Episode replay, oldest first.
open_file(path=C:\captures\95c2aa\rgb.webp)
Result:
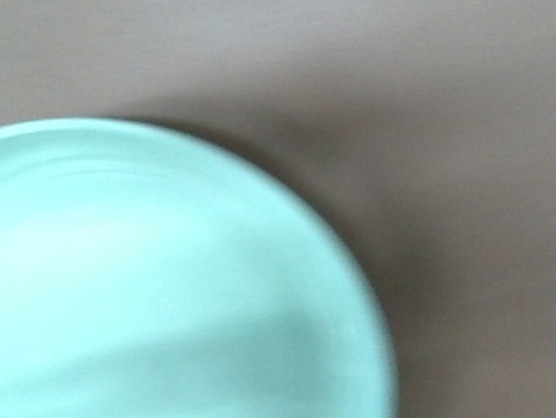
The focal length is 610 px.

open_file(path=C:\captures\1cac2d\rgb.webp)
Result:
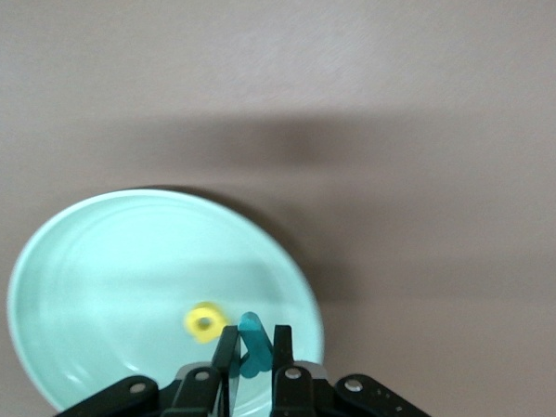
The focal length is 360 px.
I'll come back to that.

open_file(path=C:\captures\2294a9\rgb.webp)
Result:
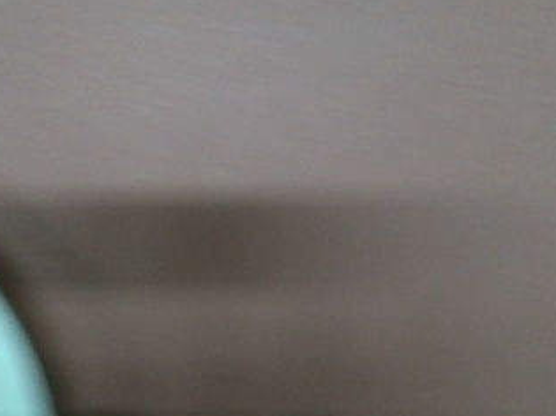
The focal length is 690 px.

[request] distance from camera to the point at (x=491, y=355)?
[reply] The point at (x=491, y=355) sits 23.5 centimeters from the camera.
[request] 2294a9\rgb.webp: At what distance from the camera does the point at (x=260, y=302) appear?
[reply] Along the camera's viewing axis, the point at (x=260, y=302) is 22.4 centimeters out.
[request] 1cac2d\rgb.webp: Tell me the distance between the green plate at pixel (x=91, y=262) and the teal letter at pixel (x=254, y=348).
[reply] In the real scene, the green plate at pixel (x=91, y=262) and the teal letter at pixel (x=254, y=348) are separated by 14.1 centimeters, point to point.
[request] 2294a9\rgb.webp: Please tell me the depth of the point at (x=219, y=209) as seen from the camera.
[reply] The distance from the camera to the point at (x=219, y=209) is 21.9 centimeters.
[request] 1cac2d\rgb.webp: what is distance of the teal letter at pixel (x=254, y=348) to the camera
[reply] Relative to the camera, the teal letter at pixel (x=254, y=348) sits at a depth of 15.0 centimeters.
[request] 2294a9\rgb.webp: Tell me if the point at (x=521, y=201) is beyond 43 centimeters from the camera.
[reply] no
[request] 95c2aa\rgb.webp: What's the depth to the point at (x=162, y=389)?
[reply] The camera is separated from the point at (x=162, y=389) by 22.7 centimeters.
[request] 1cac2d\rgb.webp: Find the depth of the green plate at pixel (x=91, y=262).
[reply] Measured from the camera, the green plate at pixel (x=91, y=262) is 23.3 centimeters away.
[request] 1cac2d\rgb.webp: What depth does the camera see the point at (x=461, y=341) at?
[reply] In camera coordinates, the point at (x=461, y=341) has a depth of 24.2 centimeters.
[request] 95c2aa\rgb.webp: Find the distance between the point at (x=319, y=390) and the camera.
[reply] Seen from the camera, the point at (x=319, y=390) lies at a depth of 21.8 centimeters.
